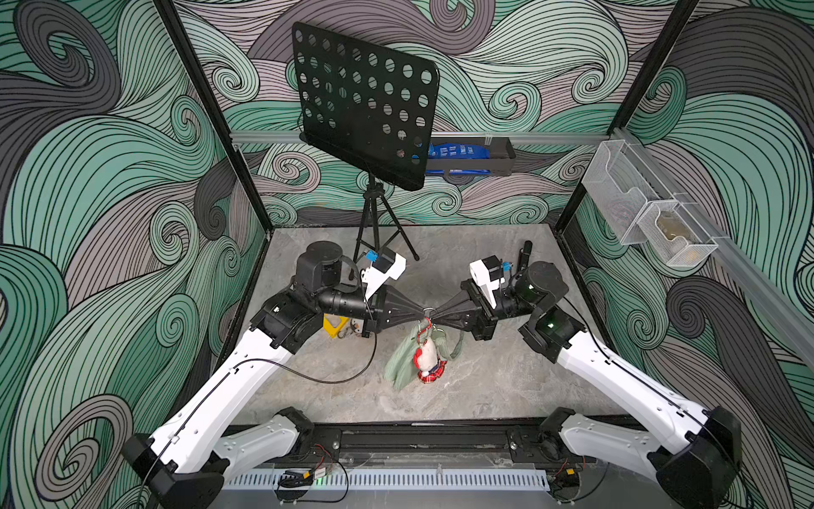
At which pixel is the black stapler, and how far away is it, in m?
(525, 252), 1.104 m
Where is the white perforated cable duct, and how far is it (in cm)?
(522, 478), 70.9 cm
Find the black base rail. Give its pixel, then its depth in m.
(481, 443), 0.759 m
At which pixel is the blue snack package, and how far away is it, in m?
(445, 150), 0.944 m
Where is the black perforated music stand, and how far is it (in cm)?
(374, 107), 68.3 cm
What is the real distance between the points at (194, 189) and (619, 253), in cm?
125.1
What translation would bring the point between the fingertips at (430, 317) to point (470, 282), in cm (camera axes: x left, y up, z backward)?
-7.8, 5.9, -2.4
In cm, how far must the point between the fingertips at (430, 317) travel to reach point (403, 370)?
11.0
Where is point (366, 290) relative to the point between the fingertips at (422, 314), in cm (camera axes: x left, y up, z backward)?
9.7, 4.6, 2.5
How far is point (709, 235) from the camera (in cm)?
63.9
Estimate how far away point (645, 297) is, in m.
0.855
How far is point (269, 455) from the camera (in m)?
0.573
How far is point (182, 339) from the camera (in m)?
0.789
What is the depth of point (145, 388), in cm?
67.7
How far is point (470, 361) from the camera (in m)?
0.887
